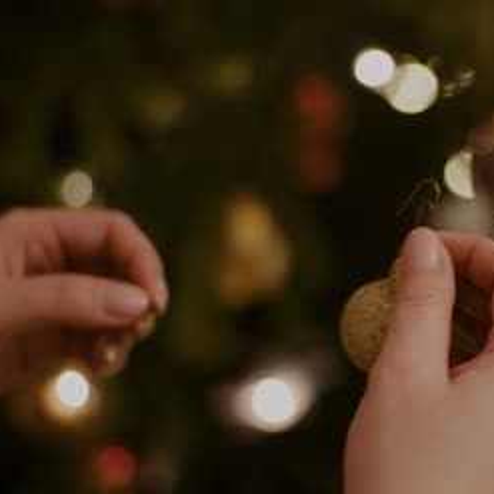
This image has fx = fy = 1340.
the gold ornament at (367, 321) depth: 409 mm.
